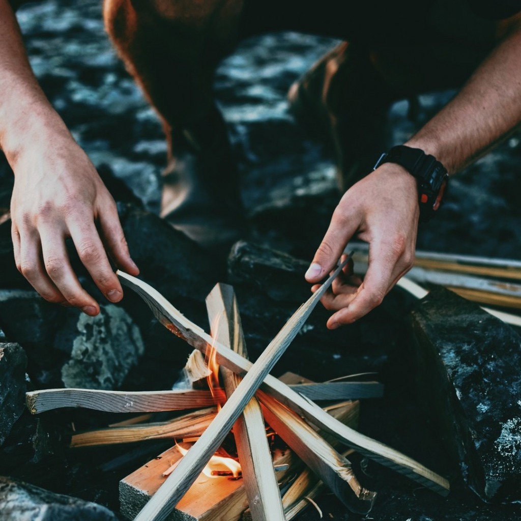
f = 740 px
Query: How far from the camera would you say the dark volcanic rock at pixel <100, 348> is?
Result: 75.4 cm
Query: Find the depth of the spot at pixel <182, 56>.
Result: 91.4 cm
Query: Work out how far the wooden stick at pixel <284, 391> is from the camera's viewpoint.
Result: 63.0 cm
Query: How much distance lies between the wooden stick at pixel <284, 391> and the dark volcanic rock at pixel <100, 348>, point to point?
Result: 22.2 cm
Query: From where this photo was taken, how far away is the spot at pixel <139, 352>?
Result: 79.3 cm
